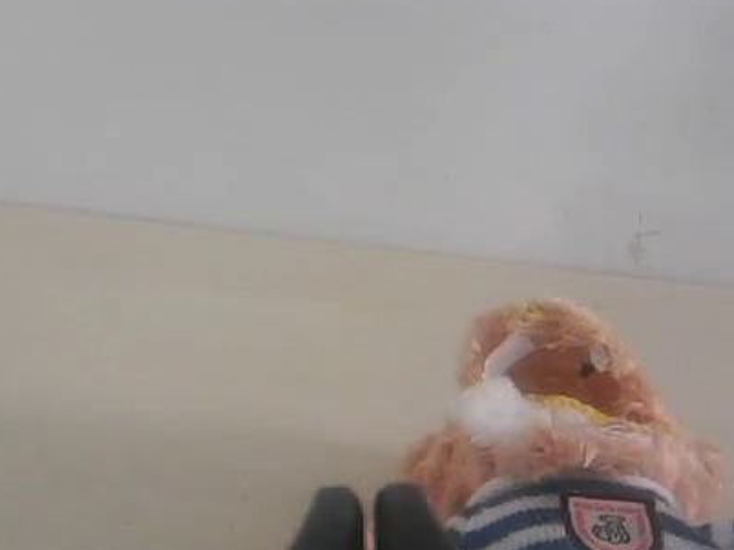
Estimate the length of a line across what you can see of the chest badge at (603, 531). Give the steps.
Actual size ≈ 2.6 cm
Edge pixels: (569, 529), (660, 535)
Size in the image = √((660 − 569)² + (535 − 529)²) = 91 px
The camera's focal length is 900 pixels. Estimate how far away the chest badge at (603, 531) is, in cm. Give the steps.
Depth = focal length × actual size / size in the image = 900 × 2.6 / 91 = 25.7 cm
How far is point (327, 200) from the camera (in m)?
0.589
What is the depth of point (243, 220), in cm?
59.9
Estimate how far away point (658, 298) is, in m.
0.578
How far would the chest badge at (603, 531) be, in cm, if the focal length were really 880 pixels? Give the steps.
Depth = focal length × actual size / size in the image = 880 × 2.6 / 91 = 25.1 cm
